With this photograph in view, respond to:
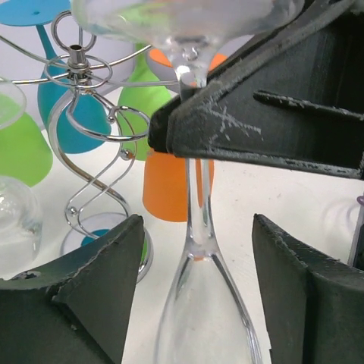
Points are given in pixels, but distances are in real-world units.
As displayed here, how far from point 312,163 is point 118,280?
0.270 ft

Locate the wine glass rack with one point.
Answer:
(77, 75)

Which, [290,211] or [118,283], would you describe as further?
[290,211]

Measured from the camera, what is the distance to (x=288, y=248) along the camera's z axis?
0.310ft

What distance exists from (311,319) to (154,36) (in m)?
0.086

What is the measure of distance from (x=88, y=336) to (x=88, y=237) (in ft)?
1.448

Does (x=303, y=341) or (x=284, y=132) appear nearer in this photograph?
(x=303, y=341)

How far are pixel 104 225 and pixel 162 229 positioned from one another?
10.3 centimetres

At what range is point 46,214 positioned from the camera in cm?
54.1

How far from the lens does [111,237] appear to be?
0.110 metres

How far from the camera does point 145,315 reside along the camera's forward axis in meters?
0.436

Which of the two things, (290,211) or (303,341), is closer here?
(303,341)

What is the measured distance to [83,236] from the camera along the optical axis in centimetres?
50.1

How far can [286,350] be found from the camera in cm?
8.7

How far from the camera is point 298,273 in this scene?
0.076 meters

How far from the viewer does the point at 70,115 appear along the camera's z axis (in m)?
0.296

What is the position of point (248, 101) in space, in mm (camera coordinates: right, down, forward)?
(23, -28, 101)

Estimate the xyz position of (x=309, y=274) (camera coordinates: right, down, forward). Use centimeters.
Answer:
(3.2, 2.3, 7.3)
